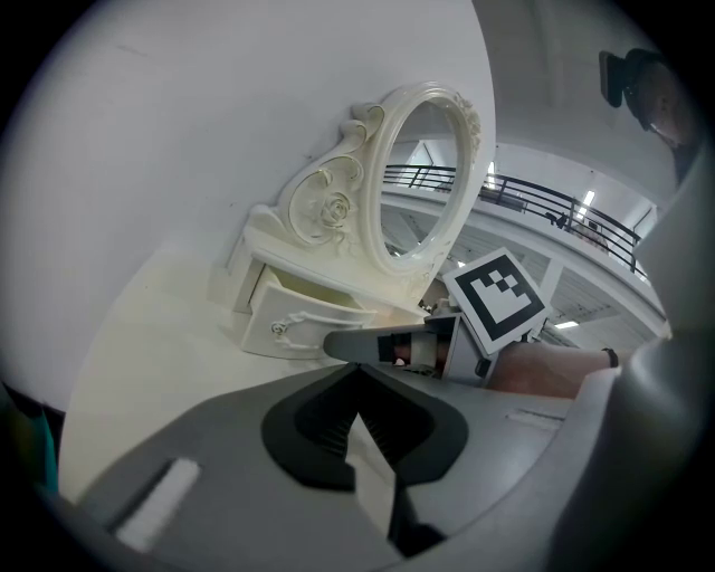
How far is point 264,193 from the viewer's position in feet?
0.811

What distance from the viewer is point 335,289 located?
0.791ft

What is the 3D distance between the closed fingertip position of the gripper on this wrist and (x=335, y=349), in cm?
5.6

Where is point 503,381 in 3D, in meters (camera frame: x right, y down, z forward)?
(0.092, 0.061, 0.077)

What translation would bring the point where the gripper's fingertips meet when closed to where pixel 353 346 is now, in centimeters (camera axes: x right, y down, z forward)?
(-1.1, 0.2, 3.5)

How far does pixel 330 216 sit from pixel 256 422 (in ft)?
0.985

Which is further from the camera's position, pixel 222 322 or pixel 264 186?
pixel 264 186

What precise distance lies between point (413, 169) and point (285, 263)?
15.796ft

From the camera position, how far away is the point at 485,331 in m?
0.087

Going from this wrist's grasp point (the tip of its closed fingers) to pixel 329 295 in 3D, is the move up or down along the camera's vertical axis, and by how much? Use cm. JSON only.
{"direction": "up", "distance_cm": 3.8}

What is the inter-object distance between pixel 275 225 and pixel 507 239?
3503 mm

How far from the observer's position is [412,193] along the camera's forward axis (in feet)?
11.118

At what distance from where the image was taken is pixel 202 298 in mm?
165

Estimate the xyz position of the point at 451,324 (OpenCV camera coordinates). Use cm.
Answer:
(6.5, 2.7, 10.5)

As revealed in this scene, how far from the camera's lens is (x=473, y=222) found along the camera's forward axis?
2705 mm

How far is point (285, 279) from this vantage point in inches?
7.35

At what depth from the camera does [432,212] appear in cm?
321.6

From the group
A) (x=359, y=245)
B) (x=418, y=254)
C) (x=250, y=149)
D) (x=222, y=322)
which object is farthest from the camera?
(x=418, y=254)

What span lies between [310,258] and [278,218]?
0.101 m

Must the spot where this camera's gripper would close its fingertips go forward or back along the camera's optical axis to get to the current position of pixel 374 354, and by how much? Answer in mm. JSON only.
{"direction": "forward", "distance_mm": 22}

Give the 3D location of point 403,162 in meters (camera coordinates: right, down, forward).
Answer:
(1.175, -3.103, 3.618)

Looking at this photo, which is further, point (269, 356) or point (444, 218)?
point (444, 218)

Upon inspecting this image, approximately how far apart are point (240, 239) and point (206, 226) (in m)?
0.063

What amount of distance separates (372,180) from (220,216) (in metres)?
0.289

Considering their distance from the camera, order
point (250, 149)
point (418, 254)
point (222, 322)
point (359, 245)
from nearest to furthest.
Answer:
point (222, 322)
point (250, 149)
point (359, 245)
point (418, 254)

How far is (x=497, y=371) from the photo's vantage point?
3.10 inches
